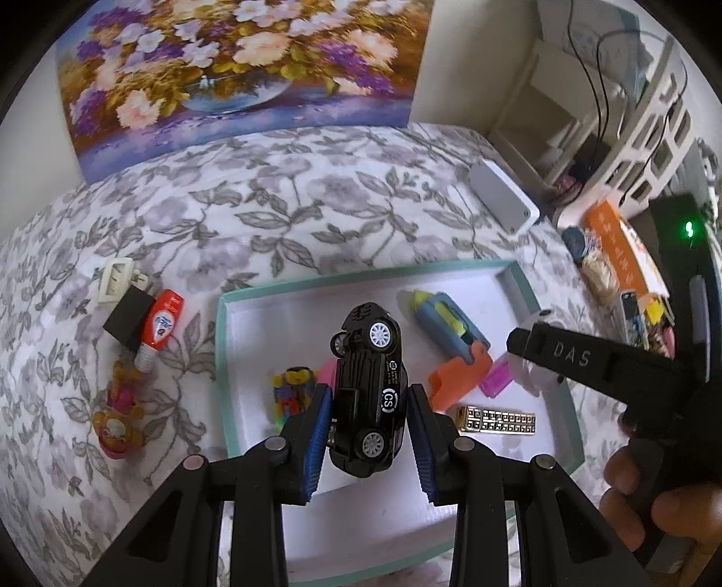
[request] Where in the image can you see a black toy car?
[reply] (368, 384)
[request] Give the pixel coordinates of the teal-rimmed white tray.
[reply] (221, 361)
[request] Locate a red tube and estimate the distance from the camera (mm).
[reply] (160, 325), 184 millimeters
